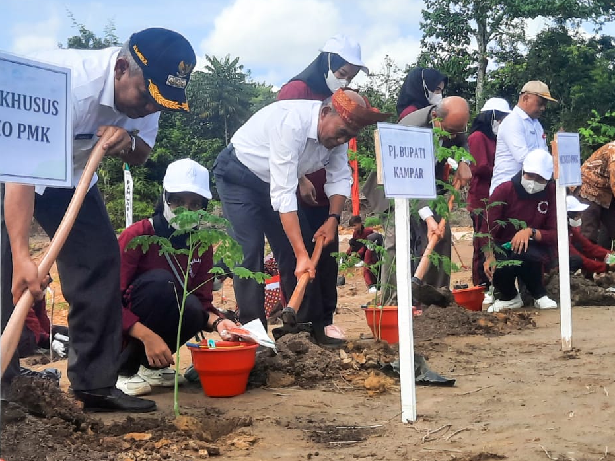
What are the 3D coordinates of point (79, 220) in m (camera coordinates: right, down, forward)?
(-1.05, -0.04, 3.77)

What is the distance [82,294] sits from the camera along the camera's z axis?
12.5 feet

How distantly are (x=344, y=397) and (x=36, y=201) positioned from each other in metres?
1.91

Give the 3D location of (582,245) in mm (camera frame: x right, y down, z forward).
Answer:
(2900, 156, 8654)

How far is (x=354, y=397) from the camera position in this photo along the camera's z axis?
14.7ft

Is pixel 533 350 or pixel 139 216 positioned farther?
pixel 139 216

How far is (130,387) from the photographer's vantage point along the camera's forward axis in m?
4.52

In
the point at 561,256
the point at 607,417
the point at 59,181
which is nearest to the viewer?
the point at 59,181

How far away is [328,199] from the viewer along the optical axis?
230 inches

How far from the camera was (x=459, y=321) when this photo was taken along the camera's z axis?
658 cm

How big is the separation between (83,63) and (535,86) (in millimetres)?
5431

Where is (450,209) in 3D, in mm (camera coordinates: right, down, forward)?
(1286, -193, 7361)

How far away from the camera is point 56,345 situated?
22.1ft

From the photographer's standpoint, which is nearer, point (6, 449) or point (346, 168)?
point (6, 449)

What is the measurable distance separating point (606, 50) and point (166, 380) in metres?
26.1

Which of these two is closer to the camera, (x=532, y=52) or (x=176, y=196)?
(x=176, y=196)

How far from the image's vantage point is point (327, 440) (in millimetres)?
3603

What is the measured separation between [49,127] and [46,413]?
134cm

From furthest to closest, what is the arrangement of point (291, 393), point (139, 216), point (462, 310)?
1. point (139, 216)
2. point (462, 310)
3. point (291, 393)

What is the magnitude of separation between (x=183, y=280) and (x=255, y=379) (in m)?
0.71

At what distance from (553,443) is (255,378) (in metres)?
1.95

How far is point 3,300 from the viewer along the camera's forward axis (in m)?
3.97

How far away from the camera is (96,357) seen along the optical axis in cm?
387
